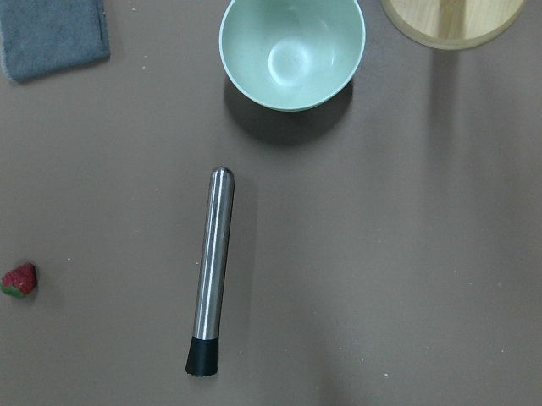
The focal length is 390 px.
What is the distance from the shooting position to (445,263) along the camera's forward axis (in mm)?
387

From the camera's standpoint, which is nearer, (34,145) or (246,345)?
(246,345)

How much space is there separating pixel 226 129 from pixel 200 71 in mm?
71

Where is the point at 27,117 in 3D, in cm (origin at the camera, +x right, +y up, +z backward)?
(-27.8, 9.5, -44.3)

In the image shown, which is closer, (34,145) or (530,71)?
(530,71)

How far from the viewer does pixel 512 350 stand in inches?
14.80

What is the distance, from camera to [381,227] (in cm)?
39.5

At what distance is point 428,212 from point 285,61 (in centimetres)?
21.2

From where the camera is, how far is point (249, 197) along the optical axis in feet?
1.349

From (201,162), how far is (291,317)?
0.187 meters

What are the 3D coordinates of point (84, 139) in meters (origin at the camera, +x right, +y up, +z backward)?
(-0.208, 0.069, -0.434)

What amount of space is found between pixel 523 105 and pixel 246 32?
0.931ft

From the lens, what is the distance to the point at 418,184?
393mm

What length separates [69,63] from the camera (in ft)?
1.417

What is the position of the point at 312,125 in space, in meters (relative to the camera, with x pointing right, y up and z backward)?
(0.042, 0.079, -0.408)

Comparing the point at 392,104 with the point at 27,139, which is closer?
the point at 392,104

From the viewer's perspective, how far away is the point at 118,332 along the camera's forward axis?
418 mm

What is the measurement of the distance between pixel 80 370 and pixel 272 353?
0.688ft

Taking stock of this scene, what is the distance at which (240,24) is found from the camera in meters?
0.381

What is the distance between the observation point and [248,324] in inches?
15.92
